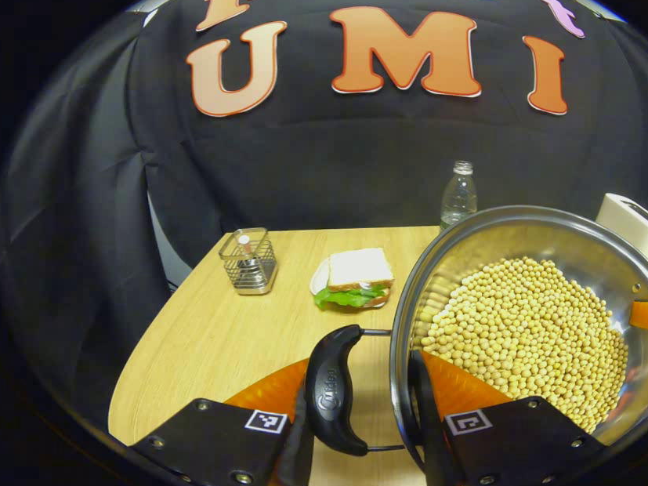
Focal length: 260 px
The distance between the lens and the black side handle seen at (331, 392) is 9.0 cm.
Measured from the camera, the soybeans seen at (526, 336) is 13.8 cm away.
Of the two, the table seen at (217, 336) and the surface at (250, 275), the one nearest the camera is the table seen at (217, 336).
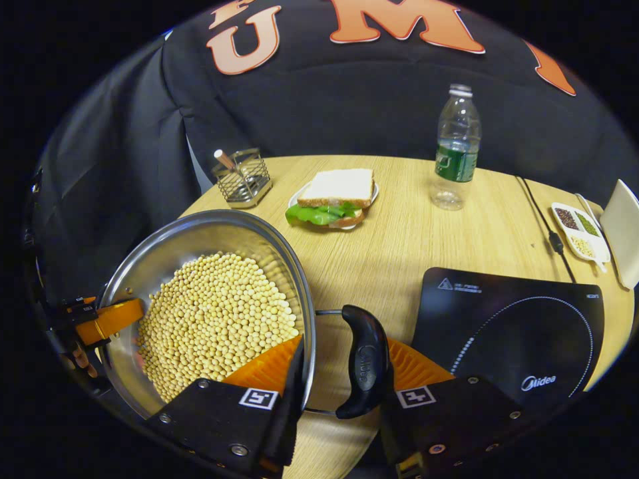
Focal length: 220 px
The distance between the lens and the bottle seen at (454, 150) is 21.3 cm.
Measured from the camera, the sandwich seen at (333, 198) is 28.0 cm away.
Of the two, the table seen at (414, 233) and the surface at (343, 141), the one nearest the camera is the table seen at (414, 233).
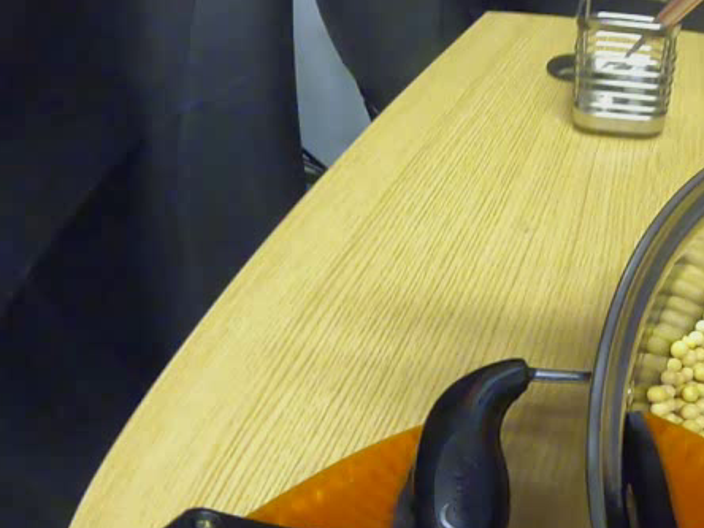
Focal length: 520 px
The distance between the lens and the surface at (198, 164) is 72.4 cm.
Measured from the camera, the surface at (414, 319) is 28.2 cm away.
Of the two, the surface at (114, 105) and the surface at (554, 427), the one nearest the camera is the surface at (554, 427).
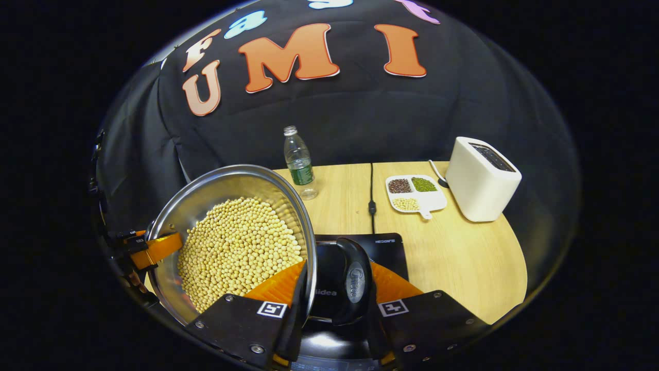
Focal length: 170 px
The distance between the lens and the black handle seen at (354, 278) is 9.8 cm.
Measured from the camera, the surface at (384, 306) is 6.0 cm away.
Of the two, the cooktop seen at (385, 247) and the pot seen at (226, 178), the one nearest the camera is the pot.
